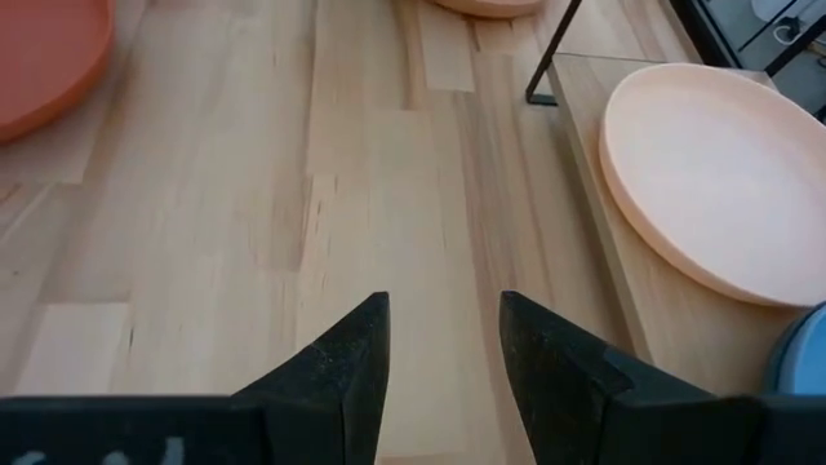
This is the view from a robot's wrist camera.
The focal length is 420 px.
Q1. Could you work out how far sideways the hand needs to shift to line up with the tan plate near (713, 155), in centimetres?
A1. right 20.0 centimetres

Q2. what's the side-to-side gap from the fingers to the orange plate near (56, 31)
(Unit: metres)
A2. left 0.277 metres

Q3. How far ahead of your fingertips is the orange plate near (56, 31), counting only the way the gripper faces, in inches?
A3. ~9.7 inches

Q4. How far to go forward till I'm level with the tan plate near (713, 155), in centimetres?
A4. ~20.0 centimetres

